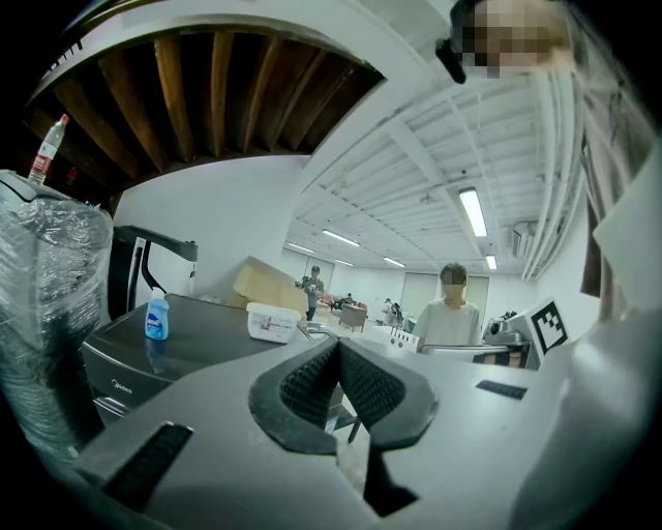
Q1. Let me know the depth of the surface at <400, 254>. Round it. Answer in a sentence.
A1. The surface at <400, 254> lies at roughly 16 feet from the camera.

Q2. Measure the straight-line distance from the surface at <400, 254> to the surface at <383, 141>. Round it. Answer in a sentence.
A2. A string stretched from the surface at <400, 254> to the surface at <383, 141> would measure 13 feet.

Q3. Which is nearer to us in this shot, the surface at <366, 312> or the surface at <383, 141>? Answer in a sentence.
A3. Comparing the surface at <366, 312> and the surface at <383, 141>, the smaller distance from the camera belongs to the surface at <383, 141>.

Q4. i need the depth for the surface at <356, 228>
Round it. Answer in a sentence.
A4. The surface at <356, 228> is at a depth of 13 feet.

